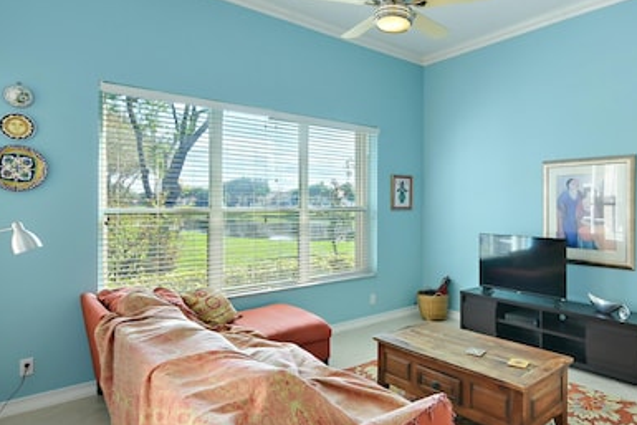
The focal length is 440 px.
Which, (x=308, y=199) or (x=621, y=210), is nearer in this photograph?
(x=621, y=210)

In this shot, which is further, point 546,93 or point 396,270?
point 396,270

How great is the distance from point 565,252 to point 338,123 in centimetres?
260

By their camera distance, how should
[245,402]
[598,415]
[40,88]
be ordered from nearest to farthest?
[245,402] → [598,415] → [40,88]

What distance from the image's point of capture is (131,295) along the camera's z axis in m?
2.63

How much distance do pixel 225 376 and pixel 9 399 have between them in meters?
2.50

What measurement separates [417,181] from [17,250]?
398 cm

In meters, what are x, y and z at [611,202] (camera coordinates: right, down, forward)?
(2.59, -0.09, 3.48)

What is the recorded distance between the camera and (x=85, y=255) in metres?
3.47

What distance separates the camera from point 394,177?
16.9 feet

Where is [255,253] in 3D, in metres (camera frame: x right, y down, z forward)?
(-0.54, 0.39, 4.28)

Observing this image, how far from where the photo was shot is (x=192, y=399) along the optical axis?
1.47 meters

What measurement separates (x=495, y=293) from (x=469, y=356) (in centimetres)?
172

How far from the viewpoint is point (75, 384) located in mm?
3446

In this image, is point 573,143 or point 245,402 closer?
point 245,402

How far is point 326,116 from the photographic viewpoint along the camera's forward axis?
4638mm

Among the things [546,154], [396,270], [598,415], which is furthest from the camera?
[396,270]

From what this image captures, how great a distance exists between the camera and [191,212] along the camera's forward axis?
155 inches

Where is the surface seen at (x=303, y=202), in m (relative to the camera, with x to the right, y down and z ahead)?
(-0.11, -0.10, 4.57)

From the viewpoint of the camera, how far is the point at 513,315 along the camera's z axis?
12.6ft

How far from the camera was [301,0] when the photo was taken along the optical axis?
409 centimetres

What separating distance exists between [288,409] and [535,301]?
10.1ft

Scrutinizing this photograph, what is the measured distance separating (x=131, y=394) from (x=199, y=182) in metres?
2.25
